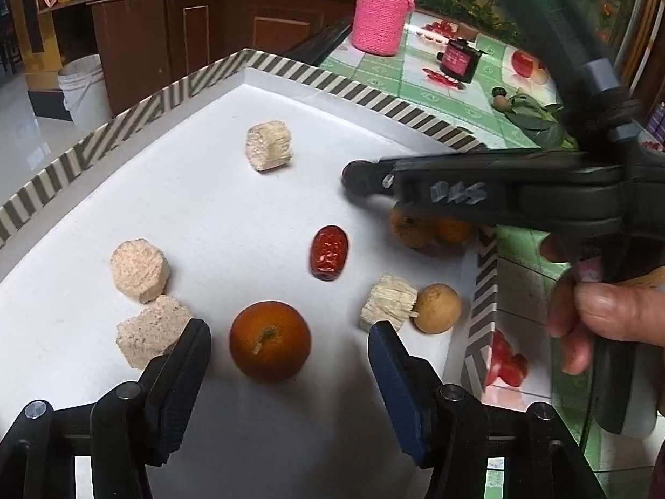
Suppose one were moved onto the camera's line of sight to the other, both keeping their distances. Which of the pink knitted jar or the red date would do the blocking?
the red date

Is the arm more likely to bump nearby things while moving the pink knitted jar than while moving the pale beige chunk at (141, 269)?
yes

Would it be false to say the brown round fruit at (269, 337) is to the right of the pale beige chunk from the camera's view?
no

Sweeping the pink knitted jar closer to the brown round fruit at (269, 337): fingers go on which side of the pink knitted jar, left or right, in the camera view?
right

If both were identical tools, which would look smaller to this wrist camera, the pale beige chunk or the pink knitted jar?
the pink knitted jar

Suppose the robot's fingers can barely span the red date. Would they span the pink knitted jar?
no

